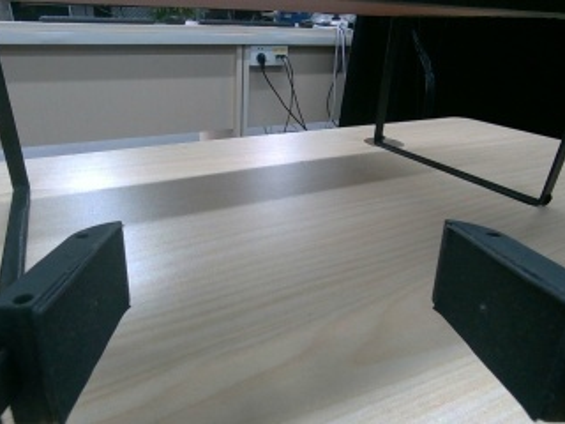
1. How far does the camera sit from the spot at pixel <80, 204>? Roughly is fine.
Around 0.25 meters
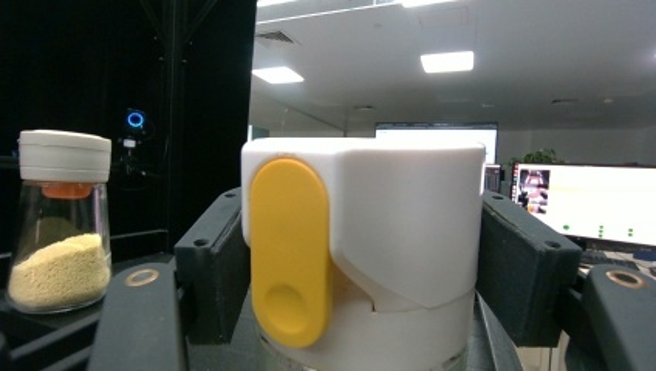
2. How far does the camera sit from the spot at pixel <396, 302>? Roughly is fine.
Around 0.07 meters
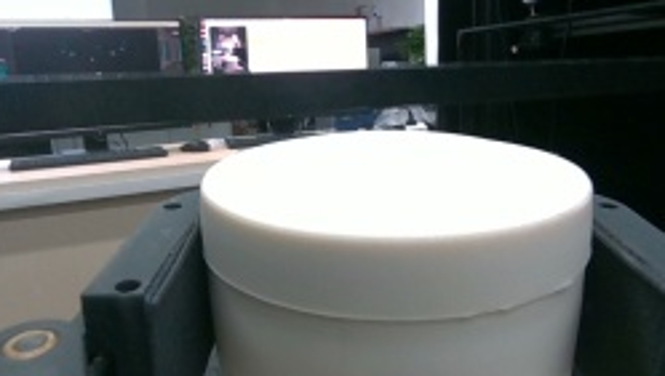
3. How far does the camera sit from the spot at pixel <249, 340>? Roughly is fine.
Around 0.08 meters
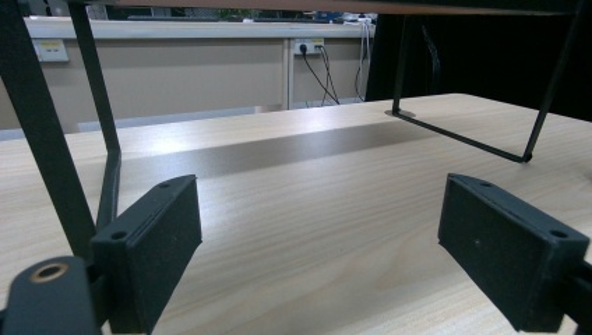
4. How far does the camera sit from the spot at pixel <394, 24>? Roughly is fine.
Around 1.40 meters
